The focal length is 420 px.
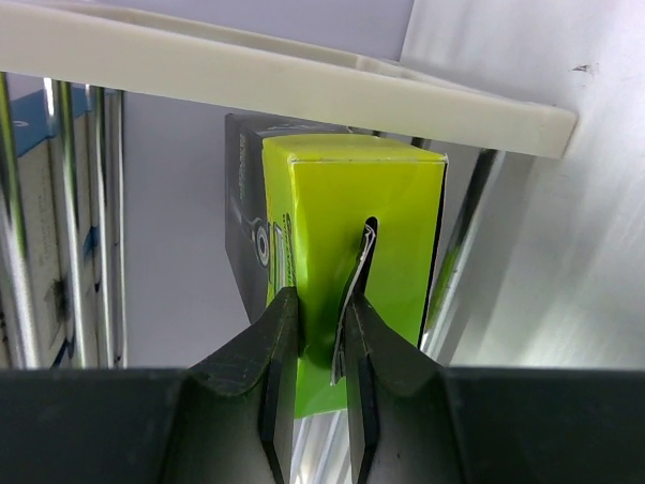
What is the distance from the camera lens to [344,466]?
345 mm

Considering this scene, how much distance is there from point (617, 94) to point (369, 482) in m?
0.14

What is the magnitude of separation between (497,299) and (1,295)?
19.1 centimetres

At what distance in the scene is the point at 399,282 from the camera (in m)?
0.14

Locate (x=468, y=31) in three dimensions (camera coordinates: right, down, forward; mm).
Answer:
(78, -112, 222)

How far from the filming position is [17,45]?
0.11 meters

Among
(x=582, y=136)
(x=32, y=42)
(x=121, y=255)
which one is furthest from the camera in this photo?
(x=121, y=255)

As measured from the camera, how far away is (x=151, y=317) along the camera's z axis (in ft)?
1.21

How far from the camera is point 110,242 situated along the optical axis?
297 mm

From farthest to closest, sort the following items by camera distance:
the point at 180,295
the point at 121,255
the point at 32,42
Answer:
the point at 180,295 > the point at 121,255 > the point at 32,42

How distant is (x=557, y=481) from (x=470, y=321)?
0.607 feet

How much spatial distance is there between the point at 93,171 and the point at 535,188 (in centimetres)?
23.1

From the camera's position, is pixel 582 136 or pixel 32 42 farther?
pixel 582 136

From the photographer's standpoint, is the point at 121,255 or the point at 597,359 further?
the point at 121,255

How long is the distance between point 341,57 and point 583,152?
17.7cm

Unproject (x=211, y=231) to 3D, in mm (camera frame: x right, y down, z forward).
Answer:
(-91, -8, 346)

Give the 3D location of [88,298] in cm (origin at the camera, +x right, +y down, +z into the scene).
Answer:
(-14.1, 3.4, 25.3)

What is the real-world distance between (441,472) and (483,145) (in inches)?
5.31

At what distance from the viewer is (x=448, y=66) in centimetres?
23.8

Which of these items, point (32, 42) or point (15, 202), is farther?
point (15, 202)

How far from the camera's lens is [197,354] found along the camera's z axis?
0.40 metres

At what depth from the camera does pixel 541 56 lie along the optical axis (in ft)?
0.56

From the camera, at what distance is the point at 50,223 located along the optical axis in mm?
185
